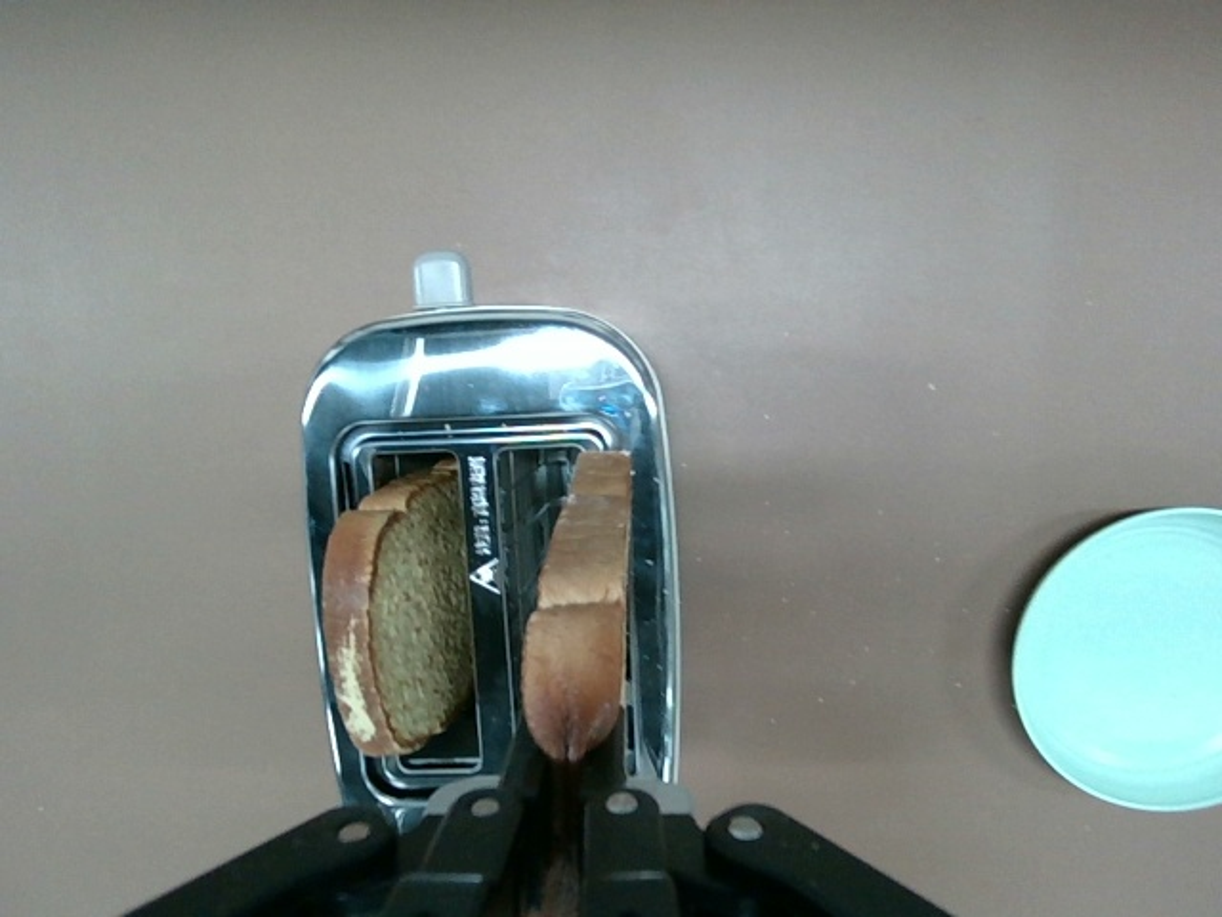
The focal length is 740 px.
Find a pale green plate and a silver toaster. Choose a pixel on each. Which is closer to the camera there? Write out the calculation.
Pale green plate: pixel (1129, 661), depth ≈ 47.7 cm
Silver toaster: pixel (487, 362), depth ≈ 29.1 cm
Depths: 29.1 < 47.7
Closer: silver toaster
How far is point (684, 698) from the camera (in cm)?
50.1
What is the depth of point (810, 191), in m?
0.454
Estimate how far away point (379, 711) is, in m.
0.269
